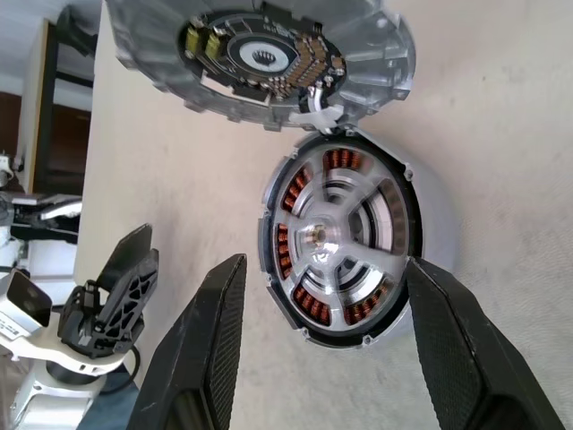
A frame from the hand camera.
The spot at (408,271) is at a depth of 10.6 cm.
From the viewpoint of this photo, the spot at (308,205) is 14.5 cm away.
The camera sees the spot at (517,251) at a depth of 12.3 cm.
The spot at (172,280) lies at roughly 31.8 cm from the camera.
The camera is separated from the spot at (546,57) by 11.8 cm.
The z-distance from the camera to the spot at (286,105) is 12.2 cm.
